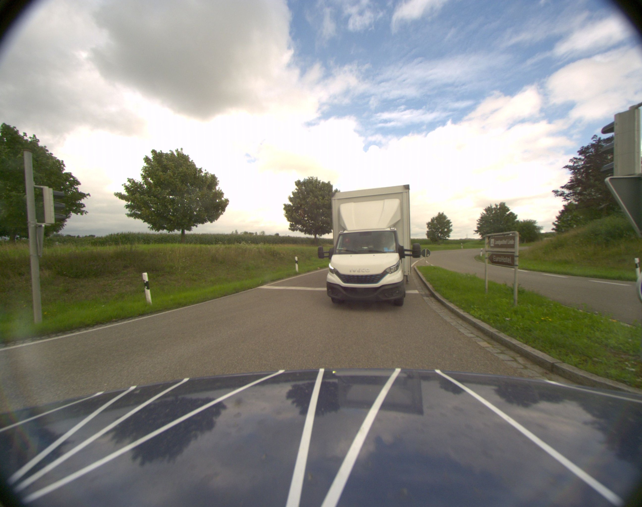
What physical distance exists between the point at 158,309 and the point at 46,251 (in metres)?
7.90

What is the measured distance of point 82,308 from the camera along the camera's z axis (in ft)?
22.7

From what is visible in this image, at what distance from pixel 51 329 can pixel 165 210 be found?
17.7 meters

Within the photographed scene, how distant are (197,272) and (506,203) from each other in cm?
7410

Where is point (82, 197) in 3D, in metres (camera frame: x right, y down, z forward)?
(-13.56, -3.29, 12.75)

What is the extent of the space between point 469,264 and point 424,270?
9603 millimetres

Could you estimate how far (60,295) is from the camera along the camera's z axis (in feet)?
23.8

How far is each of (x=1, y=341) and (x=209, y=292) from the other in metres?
5.12

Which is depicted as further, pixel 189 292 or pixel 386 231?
pixel 189 292

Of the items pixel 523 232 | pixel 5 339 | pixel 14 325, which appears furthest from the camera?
pixel 523 232

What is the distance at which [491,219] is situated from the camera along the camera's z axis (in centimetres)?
5766

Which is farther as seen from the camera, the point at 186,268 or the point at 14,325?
the point at 186,268

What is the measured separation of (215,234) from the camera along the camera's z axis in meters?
35.9

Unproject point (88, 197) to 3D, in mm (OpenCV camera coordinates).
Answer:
(-13435, -3360, 12943)

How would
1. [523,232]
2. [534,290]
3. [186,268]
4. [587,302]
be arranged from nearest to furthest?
[587,302], [534,290], [186,268], [523,232]

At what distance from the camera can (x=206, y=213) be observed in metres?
22.6

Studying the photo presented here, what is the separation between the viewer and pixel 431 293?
7.55m

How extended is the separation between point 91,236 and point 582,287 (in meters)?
48.5

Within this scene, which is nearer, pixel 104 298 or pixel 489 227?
pixel 104 298

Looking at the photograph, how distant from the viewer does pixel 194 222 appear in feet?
73.5

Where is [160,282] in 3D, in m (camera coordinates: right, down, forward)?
(-6.94, 1.13, 9.67)

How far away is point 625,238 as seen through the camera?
52.9 ft

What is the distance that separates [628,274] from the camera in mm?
12969
